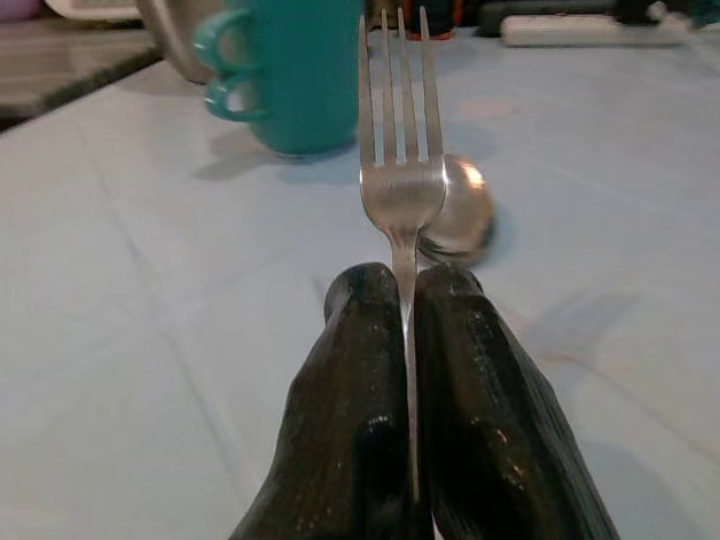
**how far between the metal fork at pixel (397,169) and the spot at (42,350)
Answer in centimetres.**
13.9

**Distance from camera to the spot at (310,61) minus distance to the metal fork at pixel (397,169): what is it (centimetres)?**
11.8

**Is it the spot at (247,289) or the spot at (672,203) that's farther from the camera?**
spot at (672,203)

**The spot at (382,351) — depth (centimetres)?**
6.7

**Find the distance between the spot at (51,120) and the camera. Answer in centimetres.**
41.5

**How do the spot at (248,432) and the spot at (42,350) compare, which is closer to the camera?**
spot at (248,432)

**How far would I have to move to get from the spot at (51,120) to the spot at (248,432) in a straight line (centimetres)?**
42.0

